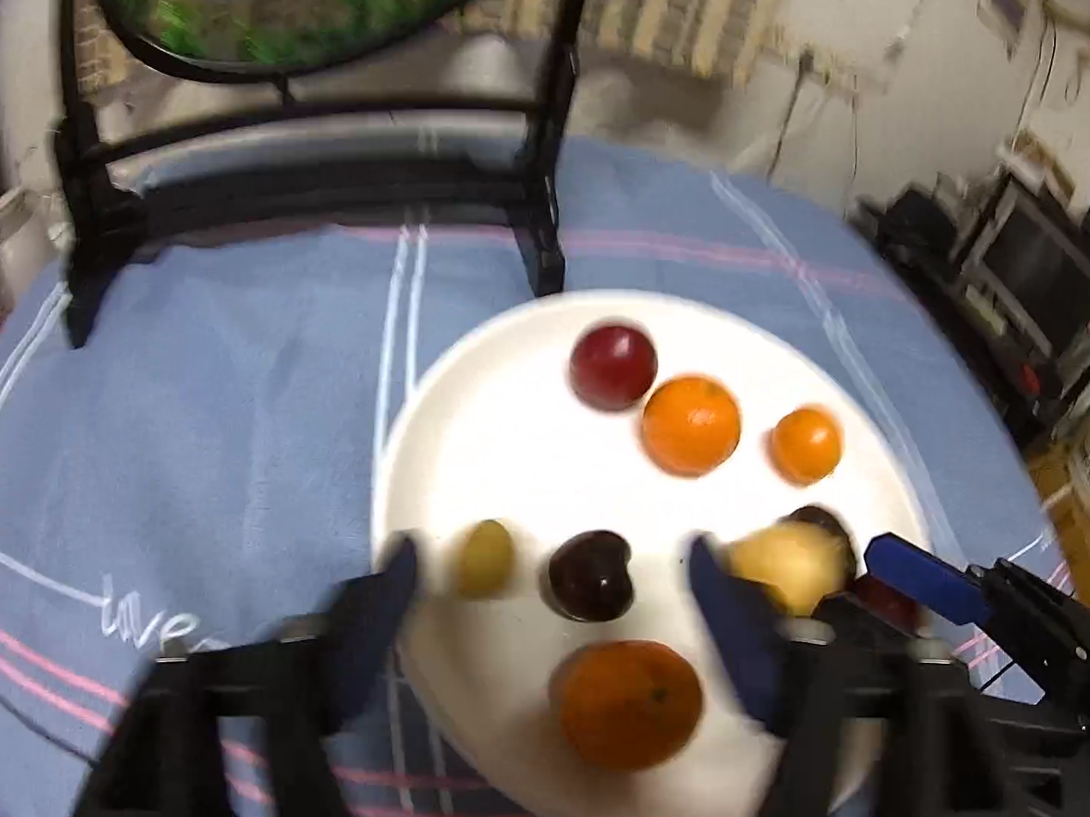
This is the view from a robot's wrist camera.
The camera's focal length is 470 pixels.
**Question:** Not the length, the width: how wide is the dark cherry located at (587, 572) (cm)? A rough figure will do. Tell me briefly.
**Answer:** Approximately 3 cm.

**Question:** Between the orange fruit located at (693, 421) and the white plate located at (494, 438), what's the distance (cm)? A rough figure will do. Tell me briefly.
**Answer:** ~8 cm

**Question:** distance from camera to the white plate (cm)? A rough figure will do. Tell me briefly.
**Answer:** Roughly 20 cm.

